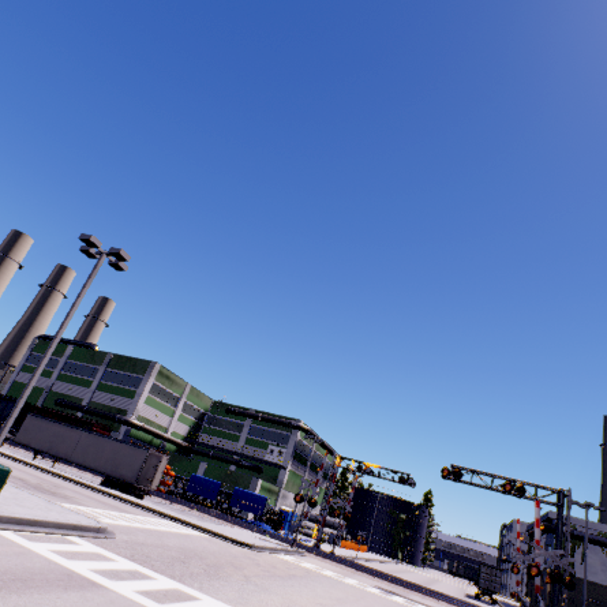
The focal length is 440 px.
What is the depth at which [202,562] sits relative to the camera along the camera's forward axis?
15545mm

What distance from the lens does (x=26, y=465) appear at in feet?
103

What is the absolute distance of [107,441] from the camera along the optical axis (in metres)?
35.6

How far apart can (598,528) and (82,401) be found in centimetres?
6378

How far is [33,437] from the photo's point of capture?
3862cm

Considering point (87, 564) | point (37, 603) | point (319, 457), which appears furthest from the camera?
point (319, 457)

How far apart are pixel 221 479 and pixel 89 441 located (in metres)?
23.6

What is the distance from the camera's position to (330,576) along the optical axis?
24244 millimetres

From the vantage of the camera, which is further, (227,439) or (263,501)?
(227,439)

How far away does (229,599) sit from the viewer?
11.4 metres

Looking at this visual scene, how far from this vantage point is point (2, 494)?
574 inches

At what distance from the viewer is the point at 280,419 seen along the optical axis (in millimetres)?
64363

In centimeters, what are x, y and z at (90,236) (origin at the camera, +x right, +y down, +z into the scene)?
(-884, -257, 1822)

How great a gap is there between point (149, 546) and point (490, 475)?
82.5ft

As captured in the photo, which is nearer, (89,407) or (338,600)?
(338,600)

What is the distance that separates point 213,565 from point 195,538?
22.9 feet

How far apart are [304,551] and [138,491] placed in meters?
13.7

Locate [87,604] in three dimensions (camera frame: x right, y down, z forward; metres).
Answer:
(-3.92, 5.56, 7.66)

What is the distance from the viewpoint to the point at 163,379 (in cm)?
6003

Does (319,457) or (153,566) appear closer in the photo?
(153,566)

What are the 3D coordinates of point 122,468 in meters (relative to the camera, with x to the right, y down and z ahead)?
(-14.33, 13.36, 33.75)

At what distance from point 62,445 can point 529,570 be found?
3666 centimetres

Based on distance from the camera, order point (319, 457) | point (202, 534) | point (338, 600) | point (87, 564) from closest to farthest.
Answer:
point (87, 564) < point (338, 600) < point (202, 534) < point (319, 457)
